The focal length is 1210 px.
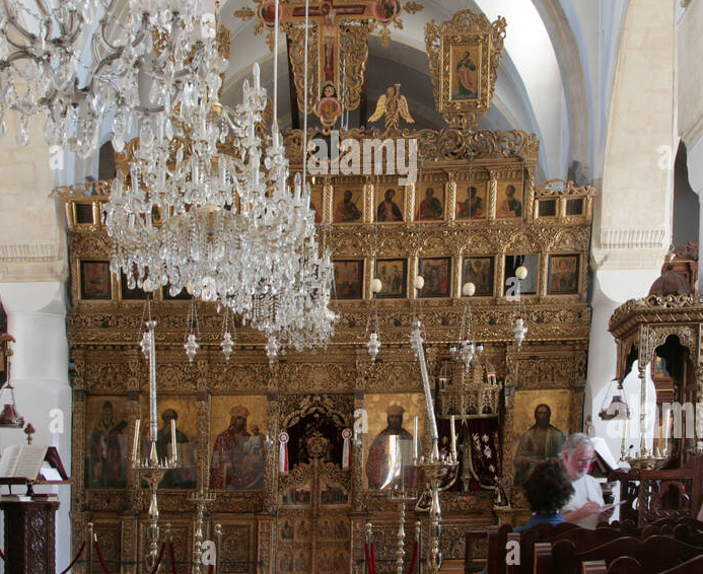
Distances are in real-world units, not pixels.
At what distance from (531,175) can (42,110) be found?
831 centimetres

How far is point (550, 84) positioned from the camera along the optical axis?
677 inches

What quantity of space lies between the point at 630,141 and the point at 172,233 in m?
5.70

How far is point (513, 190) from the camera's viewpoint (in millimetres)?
13450

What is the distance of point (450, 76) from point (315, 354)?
11.6 feet

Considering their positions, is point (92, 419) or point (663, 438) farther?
point (92, 419)

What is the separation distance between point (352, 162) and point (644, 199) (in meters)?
3.19

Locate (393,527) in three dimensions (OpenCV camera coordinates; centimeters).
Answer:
(47, 269, 1370)

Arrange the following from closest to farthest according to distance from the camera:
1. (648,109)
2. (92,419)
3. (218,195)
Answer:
1. (218,195)
2. (648,109)
3. (92,419)

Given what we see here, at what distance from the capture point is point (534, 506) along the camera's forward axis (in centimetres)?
545

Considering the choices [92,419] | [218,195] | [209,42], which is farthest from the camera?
[92,419]

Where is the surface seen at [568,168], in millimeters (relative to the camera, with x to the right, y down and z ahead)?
(2679, -1458, 14787)

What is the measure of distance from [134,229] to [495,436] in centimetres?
648

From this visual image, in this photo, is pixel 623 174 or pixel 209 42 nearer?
pixel 209 42

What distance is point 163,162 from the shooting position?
7.71 m

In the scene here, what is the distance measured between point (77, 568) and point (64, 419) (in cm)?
171

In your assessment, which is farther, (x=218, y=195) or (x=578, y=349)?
(x=578, y=349)

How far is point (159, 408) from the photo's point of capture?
46.5 feet

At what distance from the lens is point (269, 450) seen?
13933 mm

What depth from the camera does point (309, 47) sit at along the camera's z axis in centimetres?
1314

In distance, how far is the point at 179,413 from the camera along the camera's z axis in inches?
559

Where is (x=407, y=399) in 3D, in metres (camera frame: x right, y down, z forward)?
(0.64, 1.28, 13.95)

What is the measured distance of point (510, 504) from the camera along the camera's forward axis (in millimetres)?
13443
